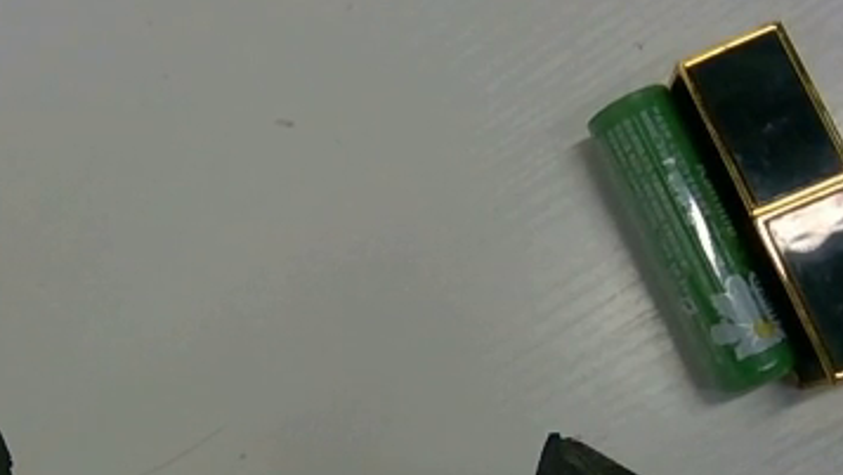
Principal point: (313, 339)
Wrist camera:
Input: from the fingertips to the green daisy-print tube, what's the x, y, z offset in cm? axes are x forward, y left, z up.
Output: (4.3, -9.2, 2.5)
